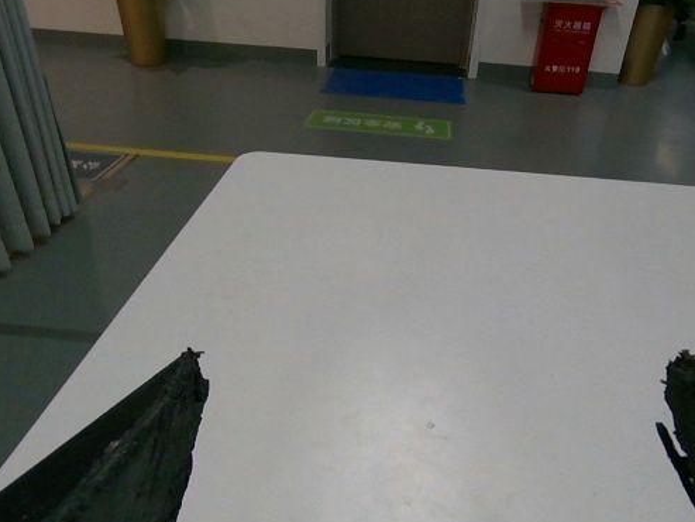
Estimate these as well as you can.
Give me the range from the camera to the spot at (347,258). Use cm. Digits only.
53.8
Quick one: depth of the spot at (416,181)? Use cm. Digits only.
69.4
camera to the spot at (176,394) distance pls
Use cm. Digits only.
8.8
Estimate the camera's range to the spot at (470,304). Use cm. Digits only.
47.8
